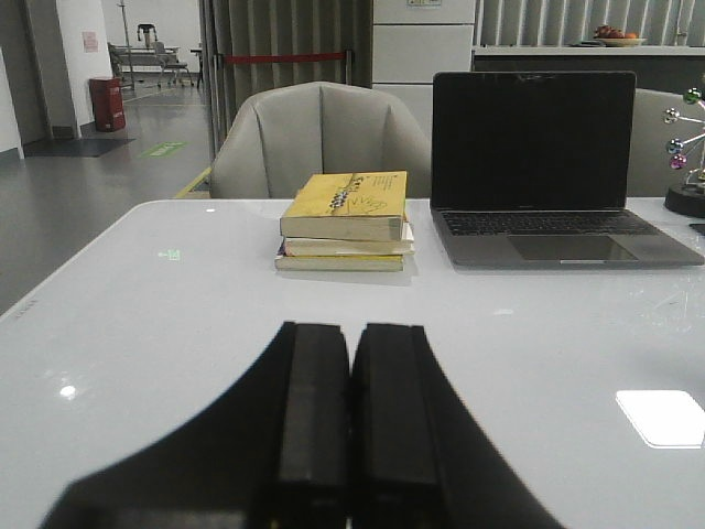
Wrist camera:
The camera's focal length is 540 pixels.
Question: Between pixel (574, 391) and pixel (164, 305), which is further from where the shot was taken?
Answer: Pixel (164, 305) is farther.

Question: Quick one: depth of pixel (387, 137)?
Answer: Somewhere near 1162 millimeters.

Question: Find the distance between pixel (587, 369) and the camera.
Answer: Estimated at 456 millimeters.

